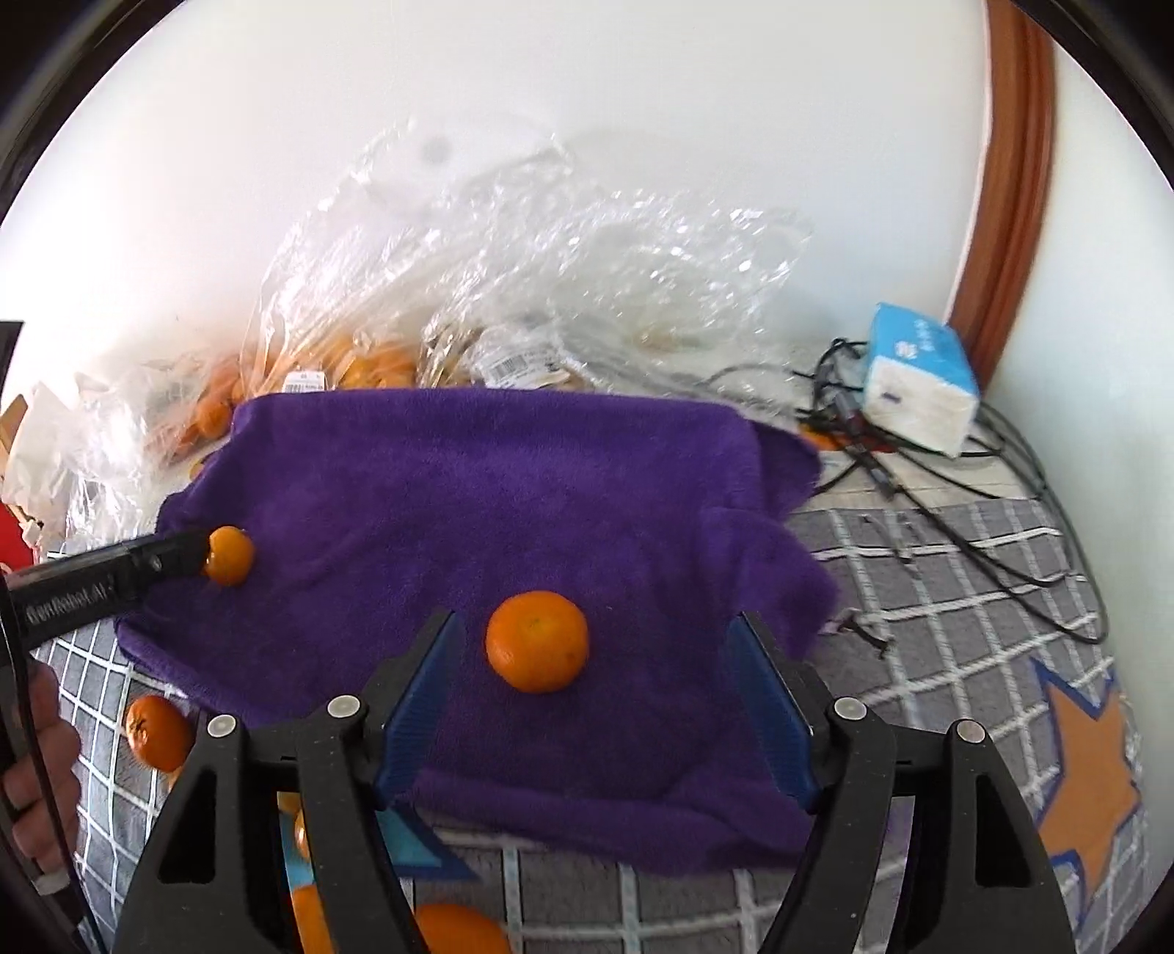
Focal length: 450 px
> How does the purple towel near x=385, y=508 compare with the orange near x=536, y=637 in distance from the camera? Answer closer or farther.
farther
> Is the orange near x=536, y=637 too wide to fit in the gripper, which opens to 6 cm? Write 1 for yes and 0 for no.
0
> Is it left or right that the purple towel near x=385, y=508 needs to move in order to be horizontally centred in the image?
right
